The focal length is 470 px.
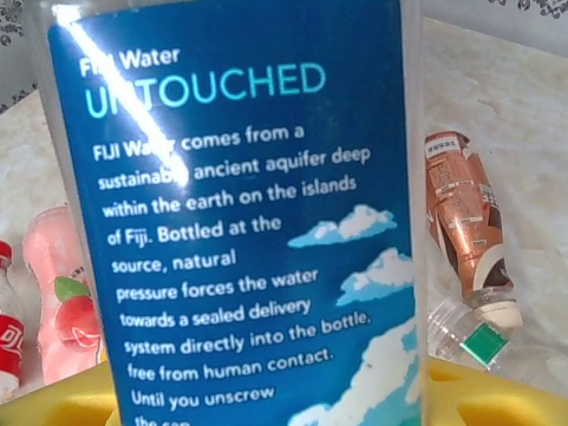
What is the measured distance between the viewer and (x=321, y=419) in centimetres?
5.3

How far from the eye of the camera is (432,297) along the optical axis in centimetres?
37.6

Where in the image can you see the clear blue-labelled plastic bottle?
[250, 207]

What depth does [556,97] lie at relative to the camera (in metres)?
0.482

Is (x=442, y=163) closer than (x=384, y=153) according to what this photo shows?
No

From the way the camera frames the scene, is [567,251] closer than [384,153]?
No

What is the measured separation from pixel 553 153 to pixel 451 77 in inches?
5.65

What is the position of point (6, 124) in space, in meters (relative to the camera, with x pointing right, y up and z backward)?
(-0.351, 0.112, -0.580)

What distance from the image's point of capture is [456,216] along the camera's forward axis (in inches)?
14.10

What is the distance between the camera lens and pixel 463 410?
2.71 inches

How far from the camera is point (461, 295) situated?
1.224ft

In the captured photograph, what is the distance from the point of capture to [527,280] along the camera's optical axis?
373 mm

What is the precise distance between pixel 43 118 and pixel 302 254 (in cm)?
62.2

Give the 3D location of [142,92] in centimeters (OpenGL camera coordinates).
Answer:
(-1.4, 1.2, -4.6)

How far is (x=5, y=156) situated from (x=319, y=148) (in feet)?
1.974

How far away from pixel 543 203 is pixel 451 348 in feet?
0.593

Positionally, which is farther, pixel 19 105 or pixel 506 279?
pixel 19 105

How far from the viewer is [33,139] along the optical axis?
556mm
